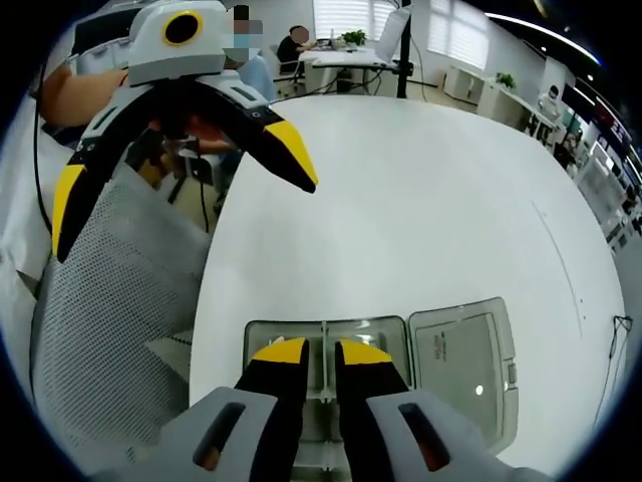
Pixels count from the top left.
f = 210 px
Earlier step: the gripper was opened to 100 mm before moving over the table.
Which is the more distant of the spot at pixel (266, 358) and the spot at pixel (415, 337)?
Answer: spot at pixel (415, 337)
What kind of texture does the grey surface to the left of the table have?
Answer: A mesh-like, dotted texture
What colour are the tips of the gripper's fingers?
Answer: Yellow
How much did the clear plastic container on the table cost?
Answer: I can't tell its price from the photo.
What is the distance between the camera and the spot at pixel (453, 389) (cm)?
Answer: 11.7
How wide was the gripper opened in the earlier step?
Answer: It was opened to 100 mm.
Tell me how far into the scene the spot seen at (378, 333) sits, measured from the camera. Use cm.
Answer: 14.6
From where the camera stands, is the spot at pixel (443, 142) or the spot at pixel (408, 254) closer?
Answer: spot at pixel (408, 254)
